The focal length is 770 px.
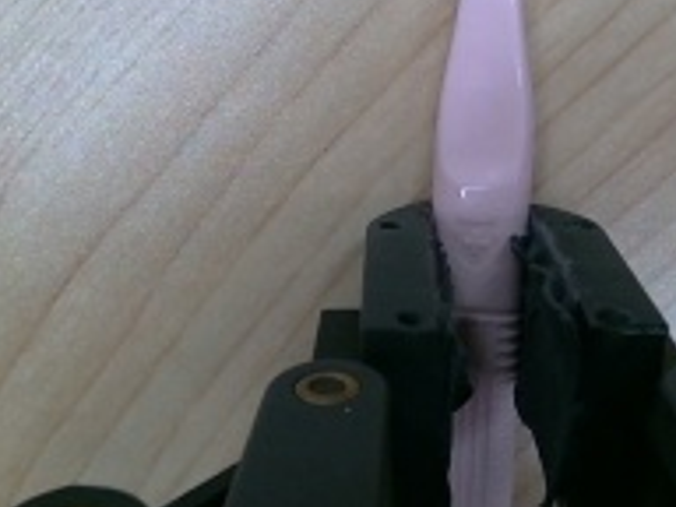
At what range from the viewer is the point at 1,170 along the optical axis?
0.10 meters

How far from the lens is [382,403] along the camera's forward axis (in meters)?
0.07

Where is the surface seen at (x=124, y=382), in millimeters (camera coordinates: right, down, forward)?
(-30, 18, 111)

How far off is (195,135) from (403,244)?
0.115 ft

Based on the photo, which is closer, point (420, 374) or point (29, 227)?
point (420, 374)

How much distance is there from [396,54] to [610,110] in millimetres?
29

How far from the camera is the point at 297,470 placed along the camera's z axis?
0.06m

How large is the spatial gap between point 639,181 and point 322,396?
57mm

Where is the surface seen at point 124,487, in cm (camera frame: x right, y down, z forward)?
(-3.1, 3.4, 11.4)

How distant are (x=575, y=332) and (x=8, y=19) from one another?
79 millimetres

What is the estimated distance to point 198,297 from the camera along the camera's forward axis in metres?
0.11

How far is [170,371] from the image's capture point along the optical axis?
0.11 metres

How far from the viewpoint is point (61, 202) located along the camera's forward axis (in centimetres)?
10.5

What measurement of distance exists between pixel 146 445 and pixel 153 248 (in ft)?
0.10

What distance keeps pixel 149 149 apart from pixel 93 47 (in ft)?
0.05

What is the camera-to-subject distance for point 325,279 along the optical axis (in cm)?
10.6

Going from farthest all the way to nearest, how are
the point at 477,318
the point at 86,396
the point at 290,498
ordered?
the point at 86,396, the point at 477,318, the point at 290,498

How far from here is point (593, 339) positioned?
7.1 cm

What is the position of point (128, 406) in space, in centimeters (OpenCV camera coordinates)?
(-3.0, 2.2, 11.2)

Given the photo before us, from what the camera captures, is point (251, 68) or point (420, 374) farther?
point (251, 68)

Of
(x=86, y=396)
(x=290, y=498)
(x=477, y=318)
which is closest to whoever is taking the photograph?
(x=290, y=498)

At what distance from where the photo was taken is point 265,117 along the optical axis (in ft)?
0.33

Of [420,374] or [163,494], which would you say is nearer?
[420,374]
